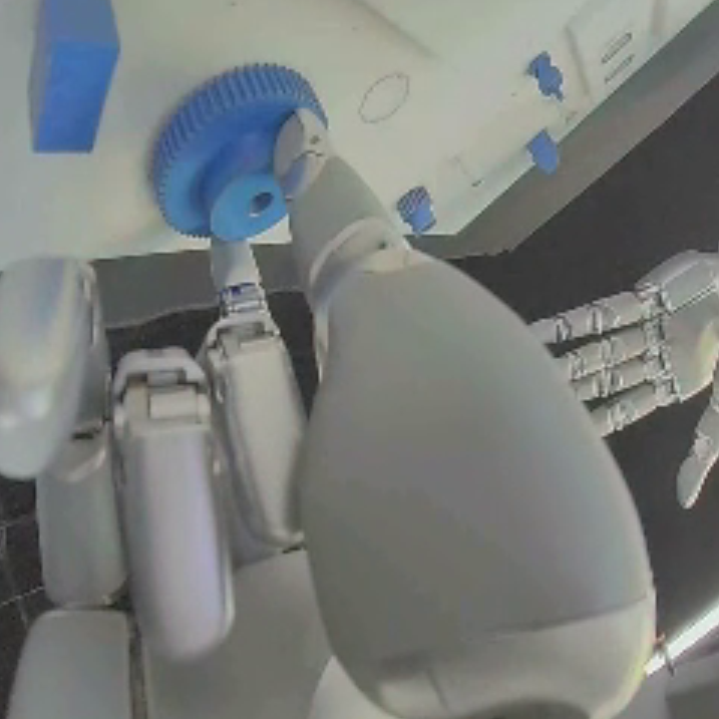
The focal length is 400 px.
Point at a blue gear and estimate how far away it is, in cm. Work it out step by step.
Location: (212, 169)
Endpoints: (195, 232), (269, 68)
Size in the image = √((269 − 195)² + (232 − 68)²) = 180 px
Physical size ≈ 5.1 cm
Distance = focal length × physical size ÷ size in the image = 400 × 5.1 ÷ 180 = 11.3 cm
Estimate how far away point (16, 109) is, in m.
0.074
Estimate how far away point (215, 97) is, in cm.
10.5
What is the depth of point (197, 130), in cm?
10.4
